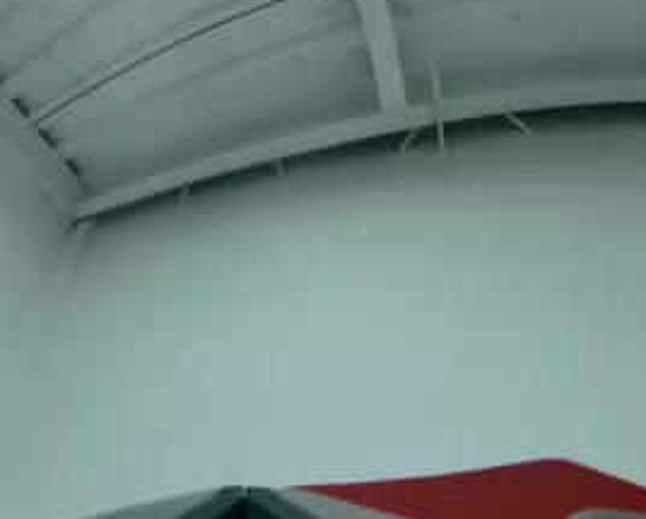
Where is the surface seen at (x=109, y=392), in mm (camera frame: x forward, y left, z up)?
(1205, 833, -514)

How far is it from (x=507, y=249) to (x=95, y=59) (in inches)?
79.76

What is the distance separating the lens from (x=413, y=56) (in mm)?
1598

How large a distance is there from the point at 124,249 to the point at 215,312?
2.777 ft

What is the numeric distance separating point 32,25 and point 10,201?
0.959 m

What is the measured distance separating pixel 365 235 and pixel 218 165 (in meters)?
0.876

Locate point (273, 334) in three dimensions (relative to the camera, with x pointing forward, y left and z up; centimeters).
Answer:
(124.9, 17.0, -26.2)

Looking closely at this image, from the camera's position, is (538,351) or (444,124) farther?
(444,124)

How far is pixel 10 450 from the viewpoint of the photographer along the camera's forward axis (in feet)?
3.556

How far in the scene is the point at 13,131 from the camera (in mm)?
1600

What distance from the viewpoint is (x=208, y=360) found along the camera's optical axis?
48.30 inches

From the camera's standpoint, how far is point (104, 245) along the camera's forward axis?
6.239ft

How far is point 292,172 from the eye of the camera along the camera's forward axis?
188.3cm

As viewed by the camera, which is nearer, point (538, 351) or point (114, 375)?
point (538, 351)

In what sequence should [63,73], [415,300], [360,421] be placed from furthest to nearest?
[63,73]
[415,300]
[360,421]

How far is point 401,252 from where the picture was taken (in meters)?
1.379

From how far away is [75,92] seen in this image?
5.322 ft

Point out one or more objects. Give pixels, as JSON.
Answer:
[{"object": "red book", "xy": [514, 498]}]
